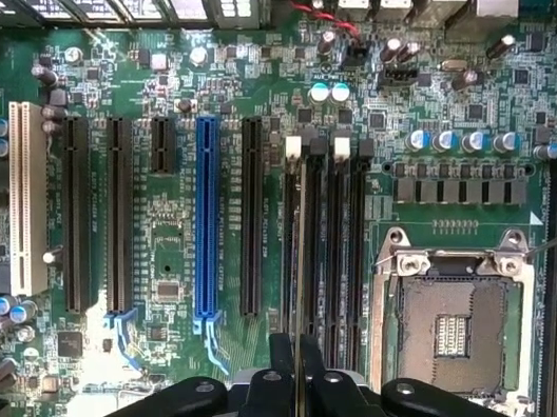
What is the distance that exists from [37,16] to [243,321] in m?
0.17

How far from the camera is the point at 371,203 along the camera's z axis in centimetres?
19.6

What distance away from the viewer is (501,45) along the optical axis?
187 millimetres

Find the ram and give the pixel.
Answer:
(298,310)

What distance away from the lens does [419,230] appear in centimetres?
19.7

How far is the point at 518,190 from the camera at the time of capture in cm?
19.2

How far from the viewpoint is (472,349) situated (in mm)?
197

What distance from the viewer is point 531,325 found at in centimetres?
19.9

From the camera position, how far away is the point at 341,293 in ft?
0.64

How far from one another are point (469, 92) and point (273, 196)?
10.3cm

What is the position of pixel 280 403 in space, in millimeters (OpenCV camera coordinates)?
(0, 44, 93)

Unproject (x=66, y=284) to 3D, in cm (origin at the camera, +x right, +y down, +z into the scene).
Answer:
(-9.6, 3.5, 18.3)

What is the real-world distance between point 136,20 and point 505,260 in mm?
200

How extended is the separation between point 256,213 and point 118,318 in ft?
0.25

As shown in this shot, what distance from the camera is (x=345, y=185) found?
0.19 meters

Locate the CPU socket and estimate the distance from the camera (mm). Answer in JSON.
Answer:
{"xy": [454, 325], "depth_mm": 197}

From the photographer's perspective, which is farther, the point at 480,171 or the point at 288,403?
the point at 480,171

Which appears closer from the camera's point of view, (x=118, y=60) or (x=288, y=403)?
(x=288, y=403)
